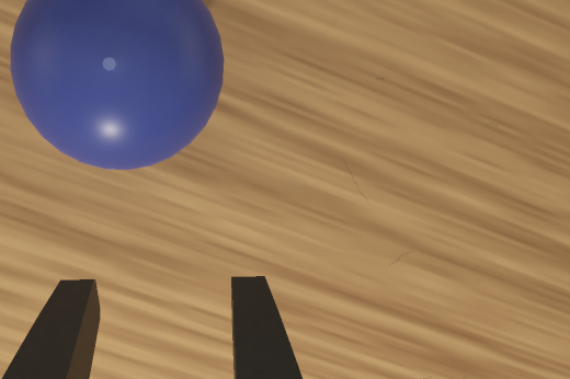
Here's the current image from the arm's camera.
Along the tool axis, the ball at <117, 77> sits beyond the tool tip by 8.2 cm.
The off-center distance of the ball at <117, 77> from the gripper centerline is 1.8 cm to the left.
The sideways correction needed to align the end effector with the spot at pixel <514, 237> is 14.1 cm to the right.
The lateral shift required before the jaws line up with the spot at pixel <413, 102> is 9.2 cm to the right.
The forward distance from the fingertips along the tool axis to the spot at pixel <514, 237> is 13.0 cm.
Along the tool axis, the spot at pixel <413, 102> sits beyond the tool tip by 15.0 cm.
